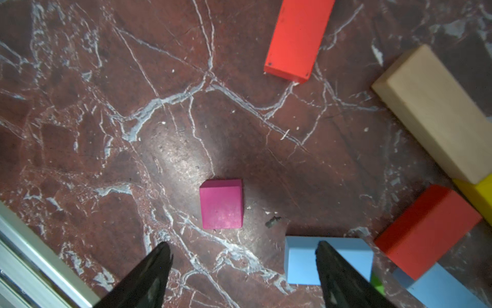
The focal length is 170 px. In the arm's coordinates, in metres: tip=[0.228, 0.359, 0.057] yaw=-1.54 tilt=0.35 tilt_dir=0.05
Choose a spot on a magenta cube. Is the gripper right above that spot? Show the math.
Magenta cube: pixel (221, 193)
Where the gripper would land: (243, 221)
Offset right in the picture ≈ -0.016 m
Offset up in the picture ≈ 0.020 m
Picture right, in the arm's axes = (cos(yaw), sin(yaw)) = (cos(-1.54), sin(-1.54)) = (0.031, -1.000)
Picture up, in the arm's axes = (-sin(yaw), cos(yaw)) = (1.000, 0.031)
Move = offset right · picture right + offset up · picture up = -0.016 · (0.031, -1.000) + 0.020 · (1.000, 0.031) = (0.020, 0.017) m
Goal = tip + move = (0.228, 0.359) + (0.020, 0.017) = (0.248, 0.376) m
Length of the move = √(0.020² + 0.017²) = 0.026 m
Lined up (within 0.02 m)? 0.026 ≥ 0.02, so no
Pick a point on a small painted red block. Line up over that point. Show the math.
Small painted red block: pixel (439, 217)
Where the gripper would land: (243, 221)
Offset right in the picture ≈ 0.134 m
Offset up in the picture ≈ 0.006 m
Picture right, in the arm's axes = (cos(yaw), sin(yaw)) = (cos(-1.54), sin(-1.54)) = (0.031, -1.000)
Picture up, in the arm's axes = (-sin(yaw), cos(yaw)) = (1.000, 0.031)
Move = offset right · picture right + offset up · picture up = 0.134 · (0.031, -1.000) + 0.006 · (1.000, 0.031) = (0.010, -0.134) m
Goal = tip + move = (0.228, 0.359) + (0.010, -0.134) = (0.238, 0.225) m
Length of the move = √(0.010² + (-0.134)²) = 0.134 m
Already lined up (within 0.02 m)? 0.134 ≥ 0.02, so no
